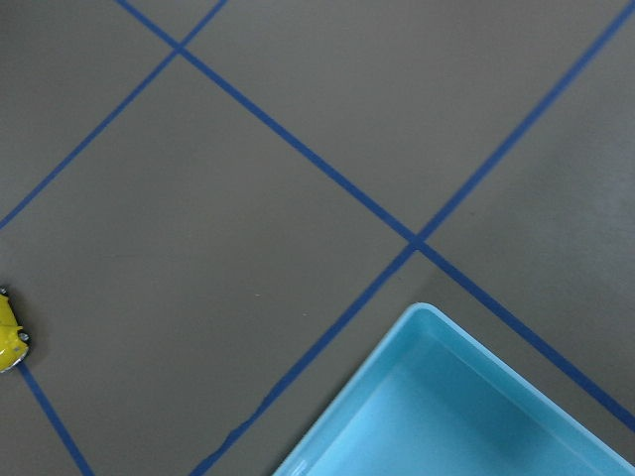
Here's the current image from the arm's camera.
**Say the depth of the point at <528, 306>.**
39.6 centimeters

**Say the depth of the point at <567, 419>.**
34.4 centimeters

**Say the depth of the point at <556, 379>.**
37.3 centimeters

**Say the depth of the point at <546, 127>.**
43.6 centimeters

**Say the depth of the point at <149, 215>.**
52.2 centimeters

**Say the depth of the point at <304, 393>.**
42.0 centimeters

